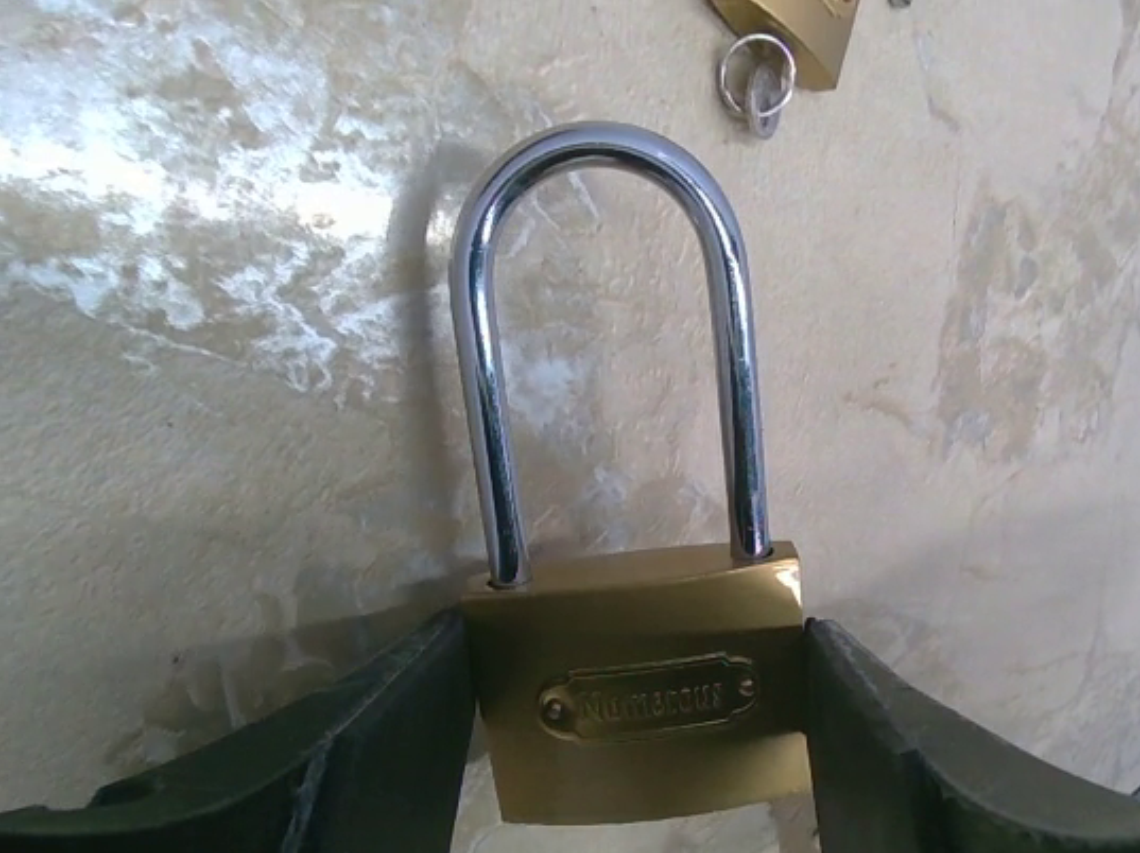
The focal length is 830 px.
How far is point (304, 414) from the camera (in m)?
0.125
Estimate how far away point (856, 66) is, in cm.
19.3
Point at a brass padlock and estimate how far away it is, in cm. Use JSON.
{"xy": [640, 675], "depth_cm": 13.7}
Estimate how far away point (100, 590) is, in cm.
11.2
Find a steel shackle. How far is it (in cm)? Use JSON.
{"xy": [589, 145], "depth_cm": 12.1}
